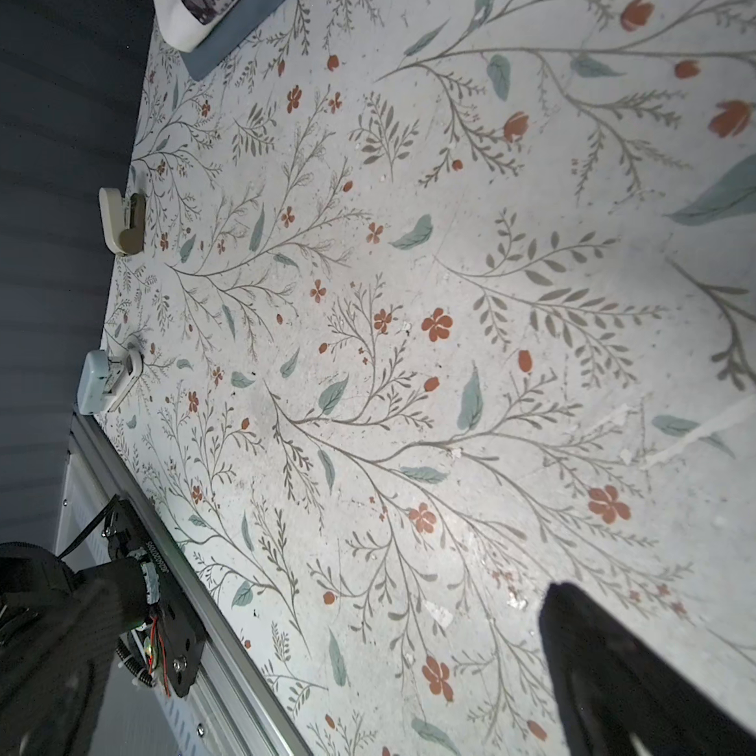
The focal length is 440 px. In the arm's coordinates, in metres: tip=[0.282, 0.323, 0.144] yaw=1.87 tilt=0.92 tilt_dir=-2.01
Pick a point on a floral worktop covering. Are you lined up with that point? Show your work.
Floral worktop covering: pixel (545, 306)
Going straight down, the gripper lands at: (540, 502)
Offset right in the picture: about 0.007 m
Offset up in the picture: about 0.081 m
Picture right, in the arm's axes = (cos(yaw), sin(yaw)) = (cos(1.87), sin(1.87)) = (-0.295, 0.956)
Picture up, in the arm's axes = (-sin(yaw), cos(yaw)) = (-0.956, -0.295)
Move = offset right * picture right + offset up * picture up = 0.007 * (-0.295, 0.956) + 0.081 * (-0.956, -0.295) = (-0.080, -0.017) m
New position = tip + move = (0.282, 0.323) + (-0.080, -0.017) = (0.202, 0.306) m
Length of the move = sqrt((-0.080)^2 + (-0.017)^2) = 0.082 m
Lined up (within 0.02 m)? 0.082 >= 0.02, so no
